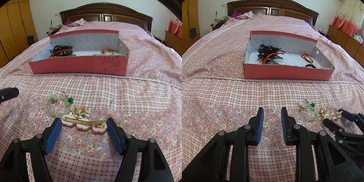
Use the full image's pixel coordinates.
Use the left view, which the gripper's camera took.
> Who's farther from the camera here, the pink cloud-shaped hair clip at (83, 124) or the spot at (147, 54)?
I'd go with the spot at (147, 54).
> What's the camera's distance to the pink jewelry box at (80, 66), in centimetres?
Roughly 18.8 centimetres from the viewpoint.
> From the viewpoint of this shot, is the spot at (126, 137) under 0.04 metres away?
nope
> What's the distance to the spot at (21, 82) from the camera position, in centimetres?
It's about 20.5 centimetres away.
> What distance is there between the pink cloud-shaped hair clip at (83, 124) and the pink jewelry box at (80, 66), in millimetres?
128 millimetres or so.
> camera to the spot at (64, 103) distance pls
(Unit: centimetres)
About 14.8 centimetres from the camera.
